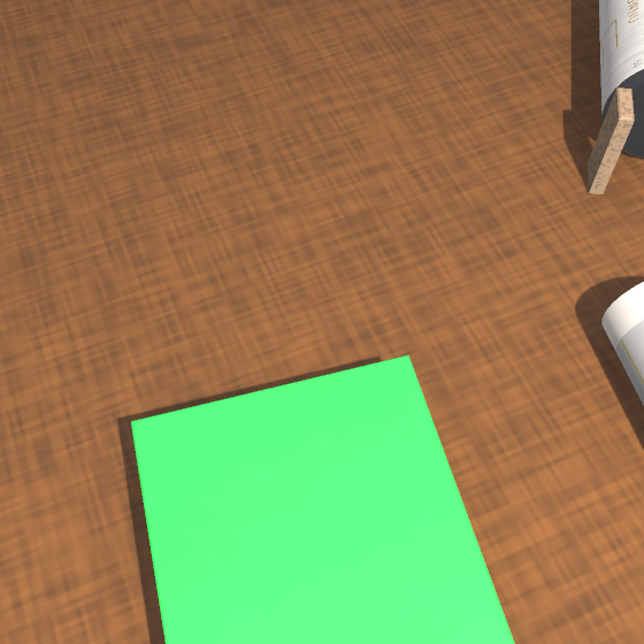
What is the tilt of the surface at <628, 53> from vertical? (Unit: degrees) 37°
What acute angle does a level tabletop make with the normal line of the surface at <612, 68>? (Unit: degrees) 16°
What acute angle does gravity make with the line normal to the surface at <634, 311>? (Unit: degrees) 53°
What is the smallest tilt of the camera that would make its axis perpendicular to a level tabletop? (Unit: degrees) 32°
